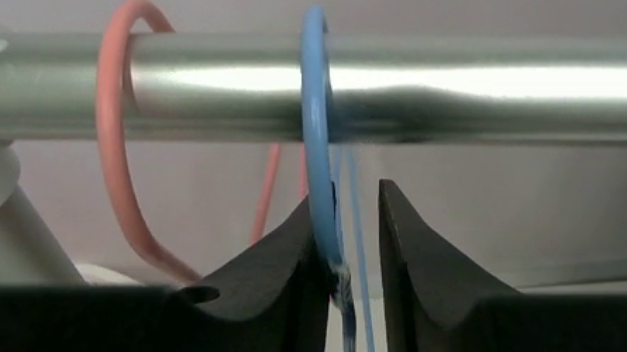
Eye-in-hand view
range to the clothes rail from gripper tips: 6.6 centimeters
